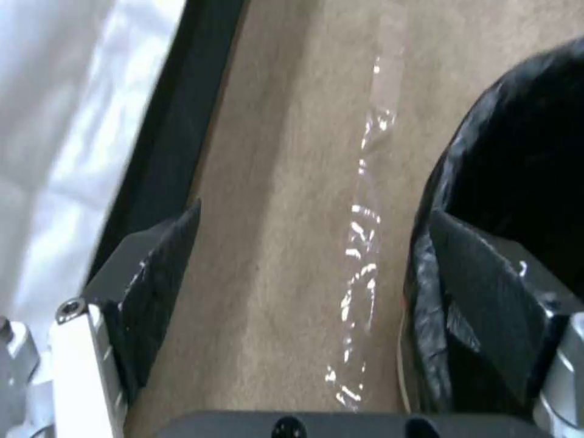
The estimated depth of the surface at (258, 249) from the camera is 48.0 cm.
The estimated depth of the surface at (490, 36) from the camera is 49.8 cm.
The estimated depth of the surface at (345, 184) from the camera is 47.8 cm.
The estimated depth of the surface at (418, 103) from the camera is 49.1 cm.
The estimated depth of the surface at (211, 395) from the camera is 43.7 cm.
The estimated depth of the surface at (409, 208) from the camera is 44.7 cm.
